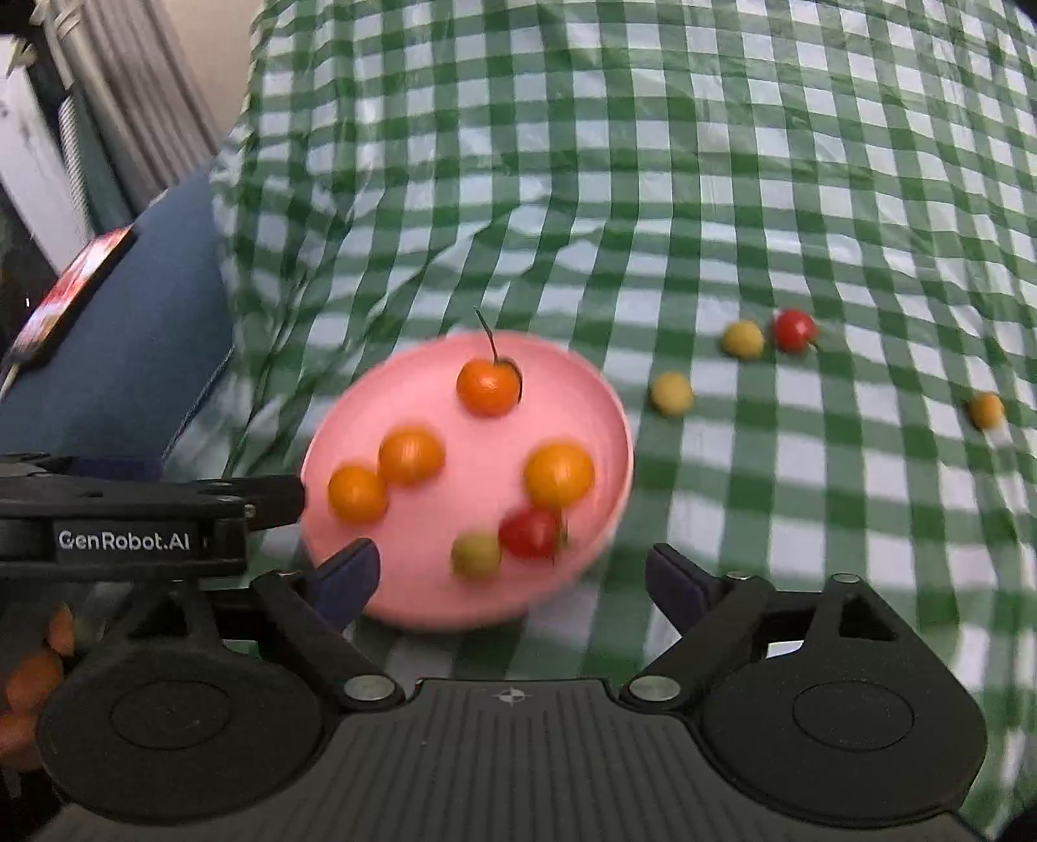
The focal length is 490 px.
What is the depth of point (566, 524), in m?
0.243
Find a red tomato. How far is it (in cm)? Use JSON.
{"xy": [794, 328], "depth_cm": 29.0}
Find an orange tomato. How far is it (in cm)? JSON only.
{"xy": [559, 469], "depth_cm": 24.4}
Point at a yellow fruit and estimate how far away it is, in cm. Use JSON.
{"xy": [671, 393], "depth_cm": 28.7}
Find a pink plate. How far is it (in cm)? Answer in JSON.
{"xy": [567, 401], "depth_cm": 29.7}
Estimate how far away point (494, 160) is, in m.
0.449
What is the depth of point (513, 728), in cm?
5.1
